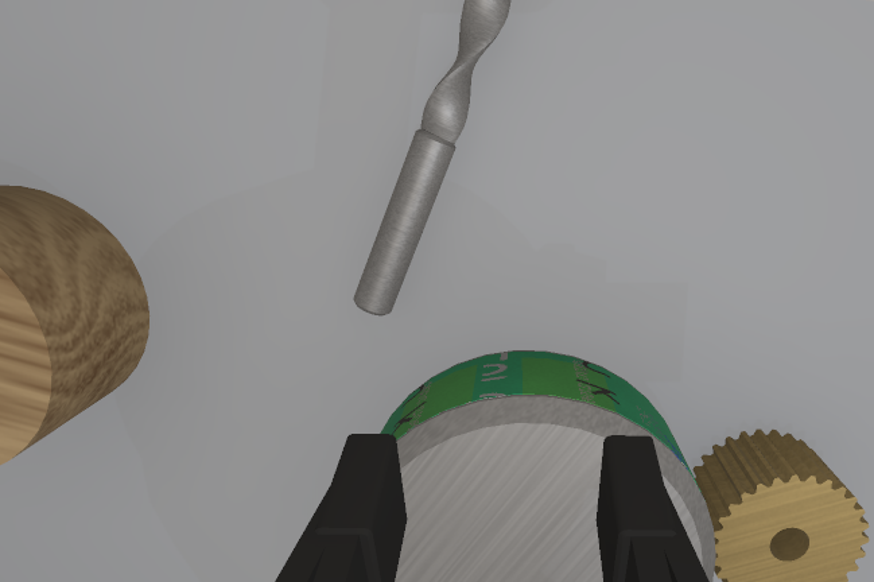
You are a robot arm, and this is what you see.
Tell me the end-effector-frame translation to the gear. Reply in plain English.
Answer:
About 6.1 cm to the right, 4.5 cm down and 3.6 cm forward.
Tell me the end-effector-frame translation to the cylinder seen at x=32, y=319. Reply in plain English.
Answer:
About 9.1 cm to the left, 0.5 cm up and 3.5 cm forward.
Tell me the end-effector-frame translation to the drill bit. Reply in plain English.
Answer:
About 1.7 cm to the left, 2.8 cm up and 6.8 cm forward.
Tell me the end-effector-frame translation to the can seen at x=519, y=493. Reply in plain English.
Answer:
About 0.2 cm to the right, 3.2 cm down and 2.6 cm forward.
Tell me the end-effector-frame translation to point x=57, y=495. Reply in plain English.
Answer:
About 12.4 cm to the left, 6.3 cm down and 5.3 cm forward.
